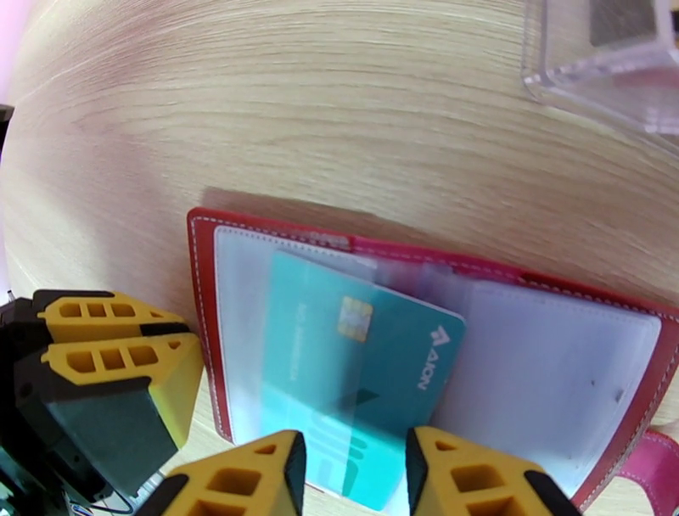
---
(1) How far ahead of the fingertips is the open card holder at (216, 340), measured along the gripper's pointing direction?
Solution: I'd say 37 mm.
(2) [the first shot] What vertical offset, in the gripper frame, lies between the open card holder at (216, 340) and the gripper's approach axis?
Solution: You need 6 mm up.
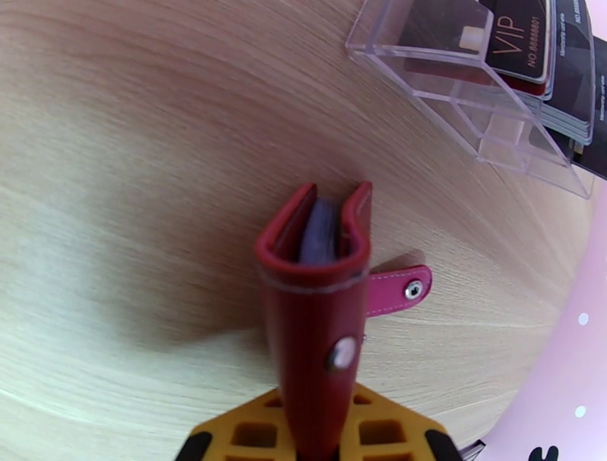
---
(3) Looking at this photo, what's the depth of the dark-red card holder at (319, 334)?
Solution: 46 mm, roughly.
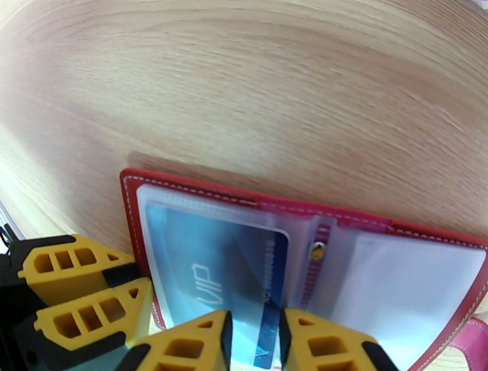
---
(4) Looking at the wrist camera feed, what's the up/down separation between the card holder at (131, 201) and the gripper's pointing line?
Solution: Looks like 37 mm up.
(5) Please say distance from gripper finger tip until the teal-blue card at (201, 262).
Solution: approx 31 mm
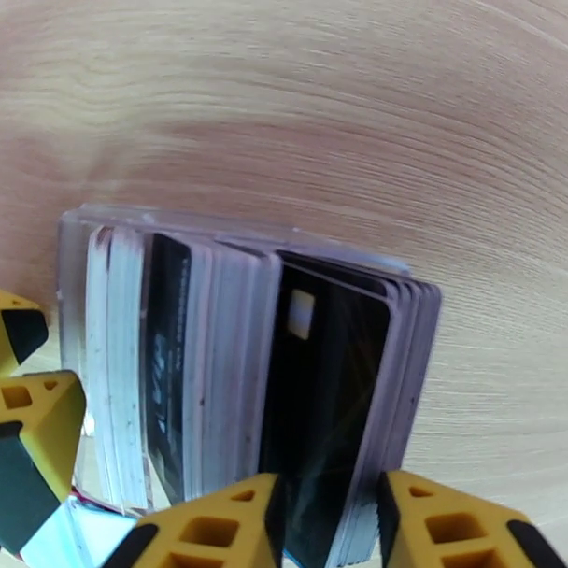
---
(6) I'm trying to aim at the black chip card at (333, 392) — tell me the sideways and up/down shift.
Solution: Shift 1 mm left and 26 mm up.
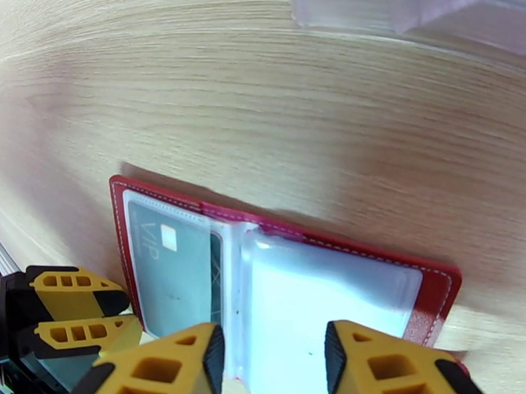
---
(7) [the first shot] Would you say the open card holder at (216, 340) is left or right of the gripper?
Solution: Left, as far as I can tell.
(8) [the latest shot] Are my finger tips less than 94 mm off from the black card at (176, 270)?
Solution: yes
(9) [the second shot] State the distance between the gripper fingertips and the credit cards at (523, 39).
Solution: Distance is 133 mm.
